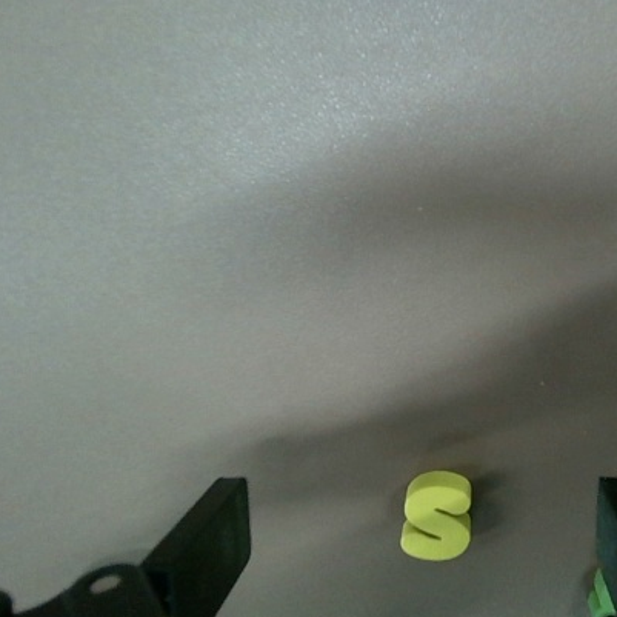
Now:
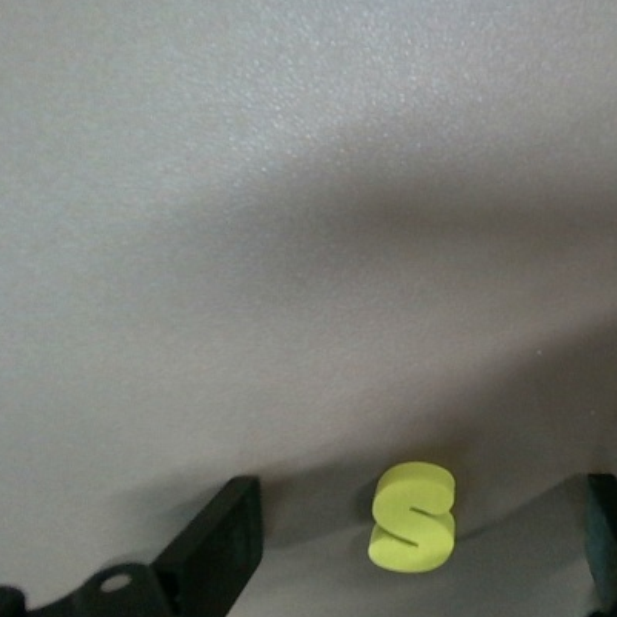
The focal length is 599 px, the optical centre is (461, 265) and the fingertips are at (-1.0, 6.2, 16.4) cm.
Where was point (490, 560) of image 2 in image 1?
[500, 551]
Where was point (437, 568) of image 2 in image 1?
[456, 557]
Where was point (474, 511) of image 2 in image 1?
[488, 511]
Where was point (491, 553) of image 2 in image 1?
[502, 545]
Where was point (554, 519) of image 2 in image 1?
[562, 516]
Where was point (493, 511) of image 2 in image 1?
[503, 511]
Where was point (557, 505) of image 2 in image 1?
[565, 503]
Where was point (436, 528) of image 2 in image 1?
[456, 526]
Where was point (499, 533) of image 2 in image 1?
[511, 528]
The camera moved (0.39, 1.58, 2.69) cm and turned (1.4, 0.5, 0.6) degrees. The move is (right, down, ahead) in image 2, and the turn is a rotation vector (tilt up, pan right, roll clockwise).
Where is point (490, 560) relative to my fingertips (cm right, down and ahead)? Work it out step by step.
In image 1: (500, 551)
Lens distortion: small, but the point shifts too little to triangulate reliably
Depth ≈ 14.9 cm
Right of the camera = (x - centre x) × depth / focal length = (490 - 461) × 14.9 / 599 = 0.7 cm
Down from the camera = (y - centre y) × depth / focal length = (560 - 265) × 14.9 / 599 = 7.3 cm
Offset = (right, down, depth) - fingertips = (0.7, 7.3, 14.9) - (-1.0, 6.2, 16.4) = (1.7, 1.1, -1.5) cm
Between the fingers? maybe
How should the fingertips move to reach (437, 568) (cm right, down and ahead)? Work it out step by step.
In image 1: (456, 557)
Lens distortion: small
Without the rotation = (456, 557) rotated by (-1.4, -0.5, -0.6) degrees = (454, 575)
Shift in x = 454 - 437 = 17 px
Pixels from centre = 454 - 461 = -7 px
Depth = (focal length × move right - pixels from centre × move ahead) / shift = (599 × 0.39 - (-7) × 2.69) / 17 = (233.61 - (-18.83)) / 17 = 252.44 / 17 = 14.8 cm
Right of the camera = (x - centre x) × depth / focal length = (437 - 461) × 14.8 / 599 = -0.6 cm
Down from the camera = (y - centre y) × depth / focal length = (568 - 265) × 14.8 / 599 = 7.5 cm
Offset = (right, down, depth) - fingertips = (-0.6, 7.5, 14.8) - (-1.0, 6.2, 16.4) = (0.4, 1.3, -1.6) cm
Between the fingers? maybe
